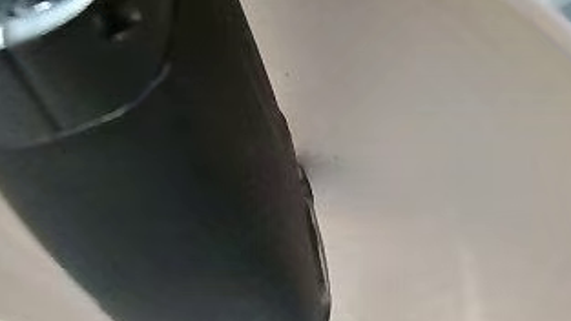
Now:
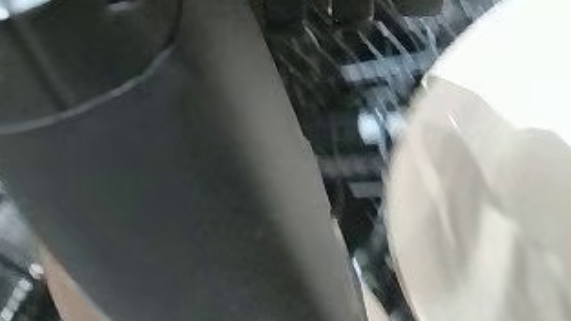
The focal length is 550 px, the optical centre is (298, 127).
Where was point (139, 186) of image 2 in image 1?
on the gripper
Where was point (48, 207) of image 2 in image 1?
on the gripper
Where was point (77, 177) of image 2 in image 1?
on the gripper
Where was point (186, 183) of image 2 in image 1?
on the gripper
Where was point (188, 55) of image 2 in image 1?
on the gripper
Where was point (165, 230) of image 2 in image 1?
on the gripper
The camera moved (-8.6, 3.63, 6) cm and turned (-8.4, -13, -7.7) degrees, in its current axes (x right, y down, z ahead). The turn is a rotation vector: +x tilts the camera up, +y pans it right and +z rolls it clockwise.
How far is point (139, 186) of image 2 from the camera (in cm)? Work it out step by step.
Same point in image 1: it moves with the camera, so can't triangulate
Estimated depth ≈ 6.4 cm
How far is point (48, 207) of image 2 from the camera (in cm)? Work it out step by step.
Same point in image 1: it moves with the camera, so can't triangulate
Estimated depth ≈ 6.6 cm
